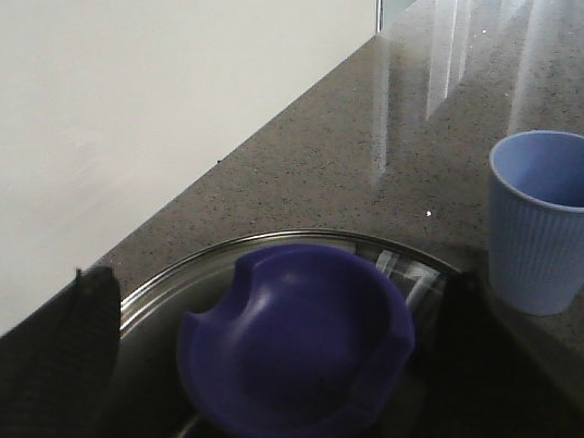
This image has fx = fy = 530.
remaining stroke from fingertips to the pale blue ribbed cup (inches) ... 9.3
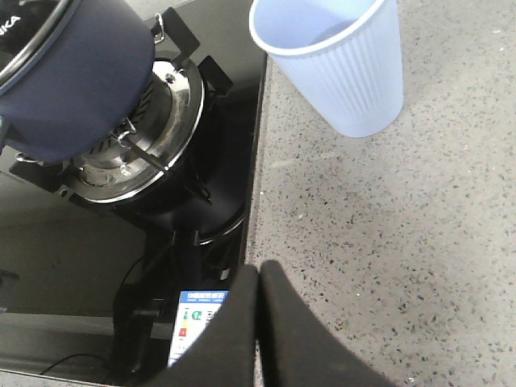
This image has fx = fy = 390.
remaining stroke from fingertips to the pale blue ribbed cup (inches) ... 4.6
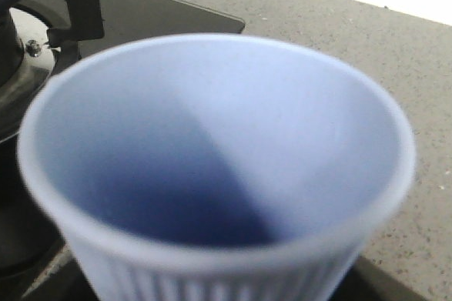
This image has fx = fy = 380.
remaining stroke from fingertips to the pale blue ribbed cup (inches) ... 1.4
